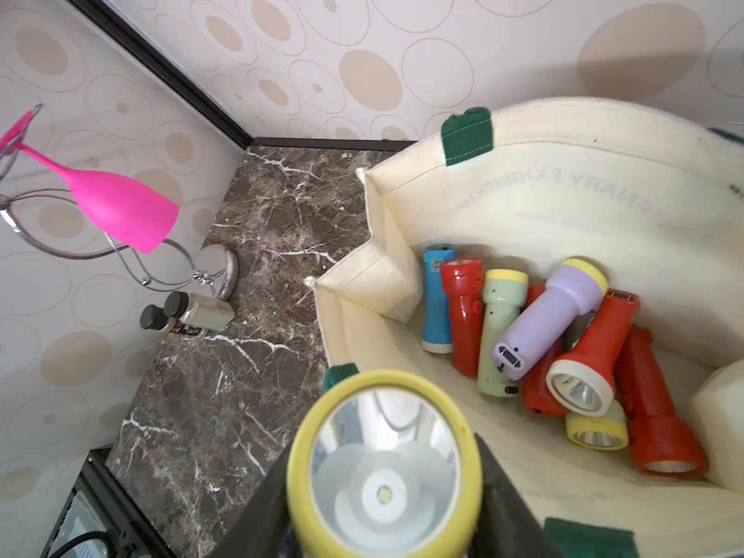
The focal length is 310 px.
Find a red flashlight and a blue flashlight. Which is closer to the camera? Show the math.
Red flashlight: pixel (462, 272), depth ≈ 32.6 cm
Blue flashlight: pixel (440, 252), depth ≈ 36.3 cm
Comparison: 32.6 < 36.3
Closer: red flashlight
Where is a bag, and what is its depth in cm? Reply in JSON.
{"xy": [598, 179], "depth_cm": 23.1}
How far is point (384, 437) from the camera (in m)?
0.081
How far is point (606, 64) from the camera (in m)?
0.338
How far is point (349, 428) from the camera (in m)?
0.080
